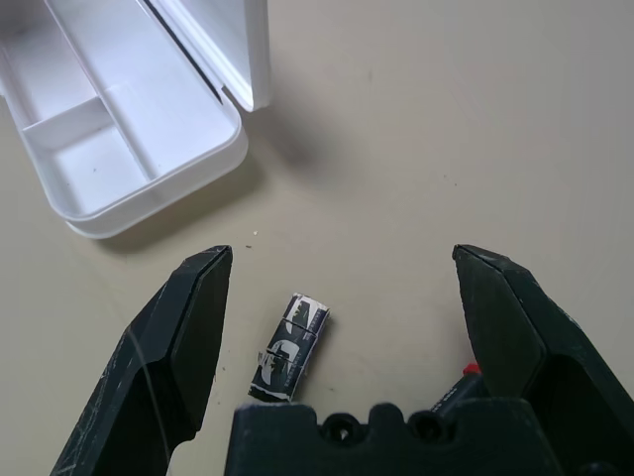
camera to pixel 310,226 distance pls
18.6 cm
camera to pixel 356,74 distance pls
23.2 cm
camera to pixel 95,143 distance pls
20.1 cm
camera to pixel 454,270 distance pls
17.8 cm
